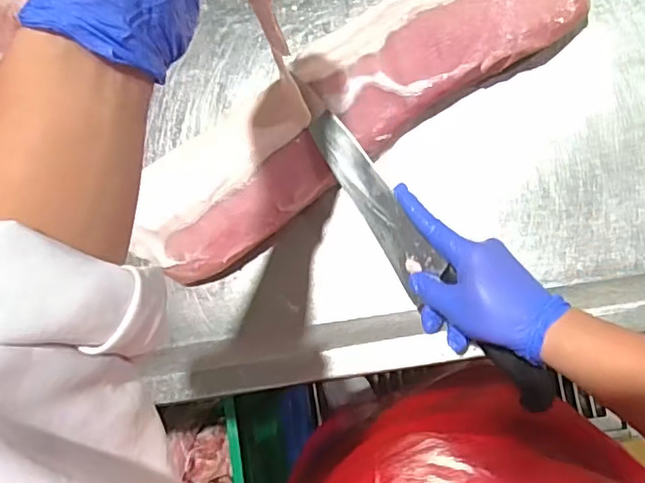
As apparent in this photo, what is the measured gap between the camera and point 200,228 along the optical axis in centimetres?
52.9

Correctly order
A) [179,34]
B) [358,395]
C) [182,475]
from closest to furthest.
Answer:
1. [179,34]
2. [182,475]
3. [358,395]

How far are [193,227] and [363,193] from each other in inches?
6.37

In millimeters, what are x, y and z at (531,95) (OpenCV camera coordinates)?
(200, -139, 519)

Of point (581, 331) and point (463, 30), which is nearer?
point (581, 331)

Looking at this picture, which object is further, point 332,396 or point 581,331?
point 332,396

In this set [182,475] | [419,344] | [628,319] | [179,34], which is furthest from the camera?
[182,475]

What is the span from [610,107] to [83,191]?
1.503 feet

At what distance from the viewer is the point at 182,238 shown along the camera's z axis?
1.754ft

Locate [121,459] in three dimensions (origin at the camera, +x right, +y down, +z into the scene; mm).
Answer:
(-87, 95, 259)

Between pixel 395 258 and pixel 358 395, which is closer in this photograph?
pixel 395 258

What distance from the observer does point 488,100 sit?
53.3 centimetres

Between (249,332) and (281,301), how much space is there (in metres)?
0.04

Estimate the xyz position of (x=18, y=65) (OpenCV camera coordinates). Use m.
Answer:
(-0.126, -0.073, 0.241)

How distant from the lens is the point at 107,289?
0.781ft

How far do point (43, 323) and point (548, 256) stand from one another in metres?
0.42

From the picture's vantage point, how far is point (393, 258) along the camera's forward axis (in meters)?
0.49

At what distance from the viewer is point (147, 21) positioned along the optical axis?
26.1 cm

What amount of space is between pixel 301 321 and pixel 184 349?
116 mm

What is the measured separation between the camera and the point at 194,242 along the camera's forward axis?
53.2cm

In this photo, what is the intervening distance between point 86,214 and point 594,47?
0.47 meters

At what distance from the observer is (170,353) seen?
22.08 inches

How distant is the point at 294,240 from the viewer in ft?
1.80
